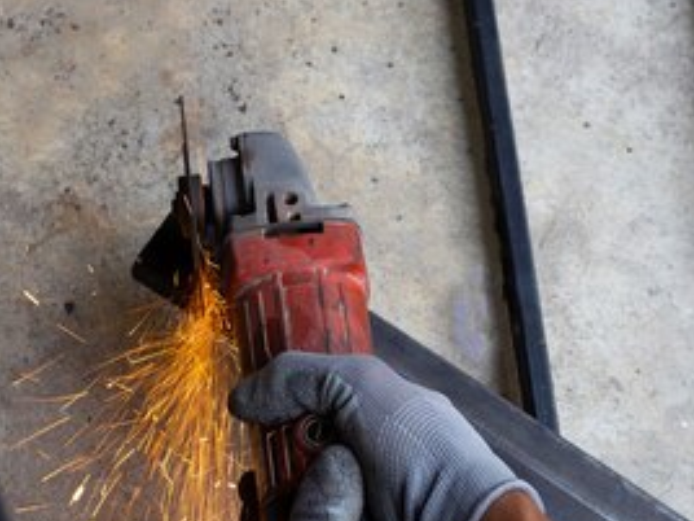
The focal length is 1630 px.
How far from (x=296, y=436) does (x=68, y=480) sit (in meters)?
0.56

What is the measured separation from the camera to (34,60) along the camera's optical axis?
2563 mm

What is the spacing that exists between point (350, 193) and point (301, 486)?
793 millimetres

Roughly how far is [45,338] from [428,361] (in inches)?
23.1

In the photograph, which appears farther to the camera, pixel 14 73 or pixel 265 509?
pixel 14 73

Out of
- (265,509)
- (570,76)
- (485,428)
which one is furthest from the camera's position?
(570,76)

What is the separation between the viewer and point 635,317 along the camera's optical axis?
2.61m

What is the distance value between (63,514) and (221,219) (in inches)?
21.6

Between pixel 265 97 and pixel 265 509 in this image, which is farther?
pixel 265 97

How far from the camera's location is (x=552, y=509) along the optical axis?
87.2 inches

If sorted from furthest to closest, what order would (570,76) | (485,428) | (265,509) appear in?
(570,76) → (485,428) → (265,509)

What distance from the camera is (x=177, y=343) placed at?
2446 mm

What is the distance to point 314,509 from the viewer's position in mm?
1851

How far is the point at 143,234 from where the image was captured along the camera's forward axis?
2504 millimetres

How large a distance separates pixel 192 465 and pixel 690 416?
80 centimetres

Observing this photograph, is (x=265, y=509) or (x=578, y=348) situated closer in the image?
(x=265, y=509)

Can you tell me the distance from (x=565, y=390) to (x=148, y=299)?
0.67 m

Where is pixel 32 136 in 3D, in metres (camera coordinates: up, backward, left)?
(0.19, -2.53, 0.49)

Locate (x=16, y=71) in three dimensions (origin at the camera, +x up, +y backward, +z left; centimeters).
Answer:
(29, -255, 51)

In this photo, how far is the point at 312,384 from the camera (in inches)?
76.2

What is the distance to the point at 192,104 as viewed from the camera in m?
2.58

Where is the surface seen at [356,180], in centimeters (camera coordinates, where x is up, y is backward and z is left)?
(13, -260, -1)

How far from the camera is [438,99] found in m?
2.66
